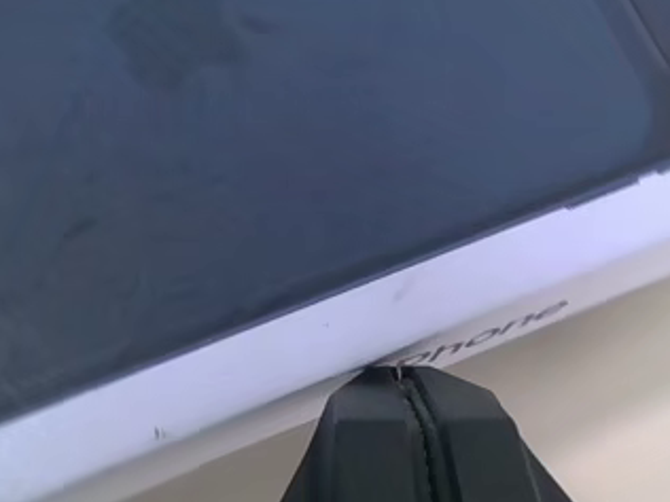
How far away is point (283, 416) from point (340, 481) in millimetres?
30

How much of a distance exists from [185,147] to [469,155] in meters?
0.033

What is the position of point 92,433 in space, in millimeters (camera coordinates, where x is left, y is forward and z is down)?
(25, 84, 19)

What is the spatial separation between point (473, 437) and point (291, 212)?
34 mm

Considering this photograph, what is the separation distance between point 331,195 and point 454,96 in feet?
0.066

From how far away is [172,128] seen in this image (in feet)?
0.316

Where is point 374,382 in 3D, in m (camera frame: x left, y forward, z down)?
(-0.004, 0.087, 0.014)

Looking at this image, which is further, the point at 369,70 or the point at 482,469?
the point at 369,70

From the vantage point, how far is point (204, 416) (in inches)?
3.38

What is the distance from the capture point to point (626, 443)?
14.1 cm

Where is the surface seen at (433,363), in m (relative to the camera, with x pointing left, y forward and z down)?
(-0.013, 0.106, 0.014)

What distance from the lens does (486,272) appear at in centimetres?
9.5

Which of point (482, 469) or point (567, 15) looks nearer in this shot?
point (482, 469)

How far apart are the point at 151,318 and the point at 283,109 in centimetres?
2.9

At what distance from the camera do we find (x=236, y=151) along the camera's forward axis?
96 millimetres

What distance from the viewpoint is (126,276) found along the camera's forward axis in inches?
3.53

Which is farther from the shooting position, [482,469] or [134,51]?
[134,51]

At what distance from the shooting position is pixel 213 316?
0.089 meters

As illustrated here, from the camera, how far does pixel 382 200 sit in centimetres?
9.6

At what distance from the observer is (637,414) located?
14.3 centimetres

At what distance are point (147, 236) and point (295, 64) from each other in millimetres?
27
